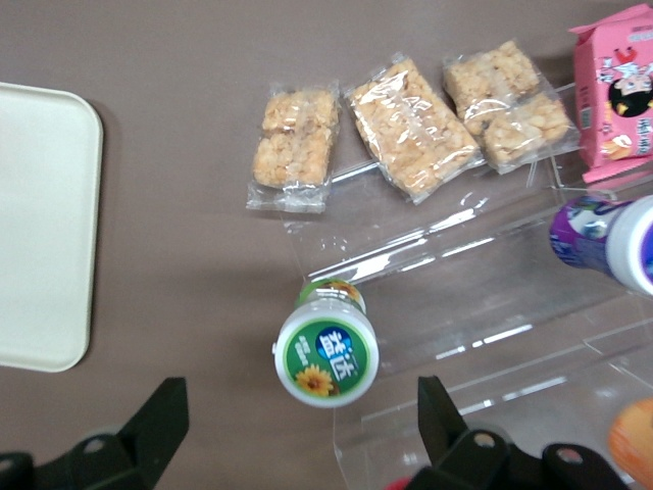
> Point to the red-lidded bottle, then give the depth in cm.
I can't answer that: there isn't a red-lidded bottle in the photo.
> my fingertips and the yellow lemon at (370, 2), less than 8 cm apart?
I can't see the yellow lemon here.
